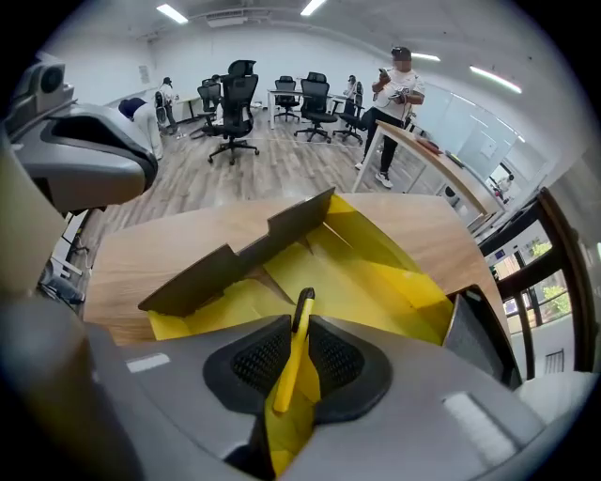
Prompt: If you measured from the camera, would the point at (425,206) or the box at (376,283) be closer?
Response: the box at (376,283)

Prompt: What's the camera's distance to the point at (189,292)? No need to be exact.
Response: 107 millimetres

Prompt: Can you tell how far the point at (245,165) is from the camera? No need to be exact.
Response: 1589 millimetres

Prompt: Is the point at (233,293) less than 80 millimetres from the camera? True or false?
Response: false

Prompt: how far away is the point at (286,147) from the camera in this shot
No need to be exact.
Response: 1929 millimetres

